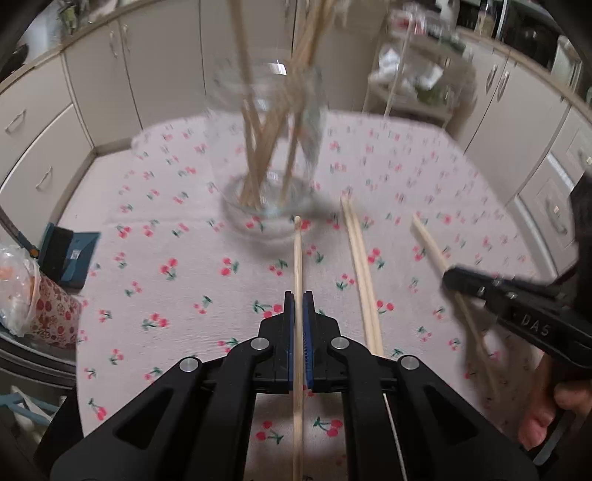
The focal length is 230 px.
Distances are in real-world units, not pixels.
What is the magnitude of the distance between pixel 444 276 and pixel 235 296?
16.1 centimetres

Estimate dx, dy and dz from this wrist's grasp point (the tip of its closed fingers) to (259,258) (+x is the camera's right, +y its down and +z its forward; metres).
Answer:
(-0.025, -0.022, 0.033)

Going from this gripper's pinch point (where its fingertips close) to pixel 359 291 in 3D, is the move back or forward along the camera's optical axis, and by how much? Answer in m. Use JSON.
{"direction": "forward", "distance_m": 0.026}

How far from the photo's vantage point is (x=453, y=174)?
0.838ft

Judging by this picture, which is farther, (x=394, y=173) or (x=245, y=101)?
(x=394, y=173)

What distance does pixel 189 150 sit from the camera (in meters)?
0.229

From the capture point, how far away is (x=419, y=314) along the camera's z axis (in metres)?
0.148

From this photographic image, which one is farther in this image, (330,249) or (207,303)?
(330,249)

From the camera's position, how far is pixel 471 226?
206 millimetres

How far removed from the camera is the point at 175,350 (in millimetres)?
118

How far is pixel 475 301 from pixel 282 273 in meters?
0.178

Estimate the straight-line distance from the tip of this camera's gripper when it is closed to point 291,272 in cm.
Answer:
3.2

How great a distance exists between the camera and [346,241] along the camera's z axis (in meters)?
0.179

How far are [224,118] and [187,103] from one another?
1.018 meters

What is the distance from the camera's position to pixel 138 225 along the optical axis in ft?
0.545

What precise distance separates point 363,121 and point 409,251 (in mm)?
223

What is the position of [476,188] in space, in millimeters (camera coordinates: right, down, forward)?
(263, -75, 246)

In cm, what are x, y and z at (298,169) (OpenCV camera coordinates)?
(0.3, -5.1, 15.9)

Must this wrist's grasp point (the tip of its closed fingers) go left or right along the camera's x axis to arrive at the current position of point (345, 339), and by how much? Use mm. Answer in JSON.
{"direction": "right", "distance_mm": 20}

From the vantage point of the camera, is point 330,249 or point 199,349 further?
point 330,249

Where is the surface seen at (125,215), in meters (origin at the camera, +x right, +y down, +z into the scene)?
(-0.158, -0.024, 0.170)

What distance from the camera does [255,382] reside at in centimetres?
6.5

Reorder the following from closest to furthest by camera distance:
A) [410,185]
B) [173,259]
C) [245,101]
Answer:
[245,101] < [173,259] < [410,185]

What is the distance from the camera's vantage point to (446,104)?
62.2cm

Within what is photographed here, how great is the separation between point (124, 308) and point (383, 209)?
23.6 centimetres

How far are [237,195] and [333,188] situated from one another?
0.091 m

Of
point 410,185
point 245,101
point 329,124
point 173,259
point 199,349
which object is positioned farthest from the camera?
point 329,124
